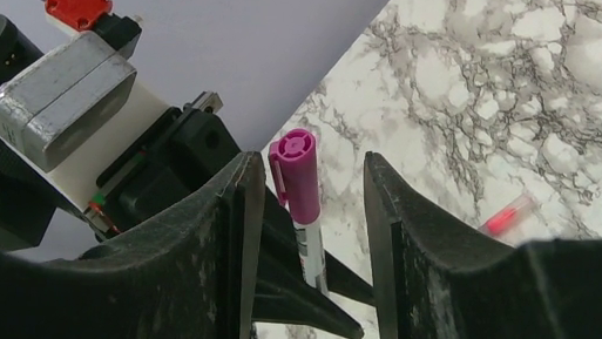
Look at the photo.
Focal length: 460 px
how far is the purple cap seen at [291, 153] off the gripper centerline, left or right?
Answer: Relative to the jaws, the side-to-side position of the purple cap seen at [291, 153] is 6 mm to the left.
